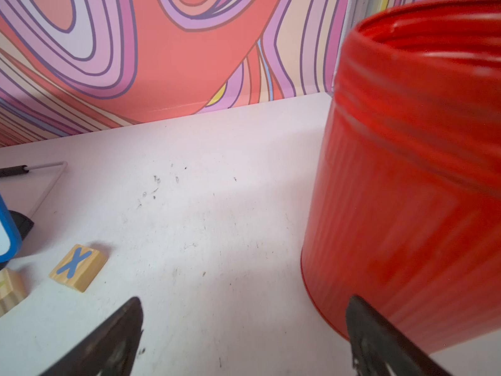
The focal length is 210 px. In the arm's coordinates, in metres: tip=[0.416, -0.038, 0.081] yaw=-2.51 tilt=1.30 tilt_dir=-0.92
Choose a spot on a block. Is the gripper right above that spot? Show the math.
Block: pixel (76, 270)
Going straight down, the gripper lands at: (256, 350)
Offset right in the picture ≈ -0.152 m
Offset up in the picture ≈ 0.050 m
Picture right, in the arm's axes = (cos(yaw), sin(yaw)) = (cos(-2.51), sin(-2.51)) = (-0.807, -0.590)
Picture up, in the arm's axes = (-sin(yaw), cos(yaw)) = (0.590, -0.807)
Move = offset right × picture right + offset up × picture up = -0.152 × (-0.807, -0.590) + 0.050 × (0.590, -0.807) = (0.152, 0.049) m
Goal = tip + move = (0.416, -0.038) + (0.152, 0.049) = (0.568, 0.011) m
Distance to move = √(0.152² + 0.049²) = 0.160 m
Lined up (within 0.02 m)? 0.160 ≥ 0.02, so no
